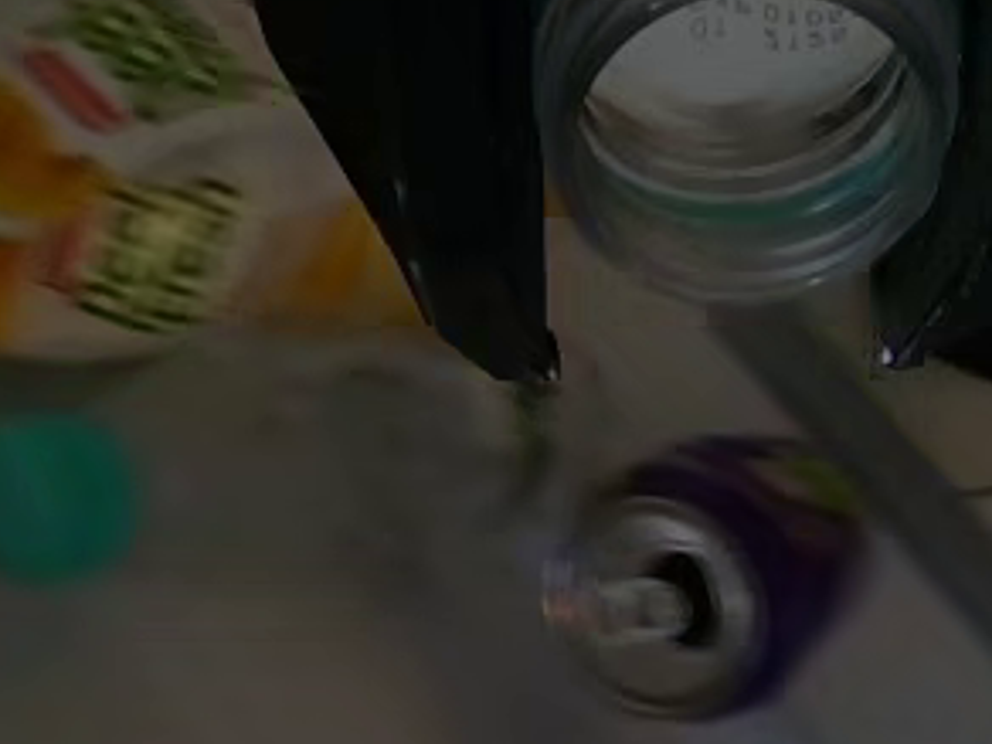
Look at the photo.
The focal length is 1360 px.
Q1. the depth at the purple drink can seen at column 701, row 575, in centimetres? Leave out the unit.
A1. 31.6

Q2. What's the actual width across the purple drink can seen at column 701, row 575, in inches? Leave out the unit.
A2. 3.2

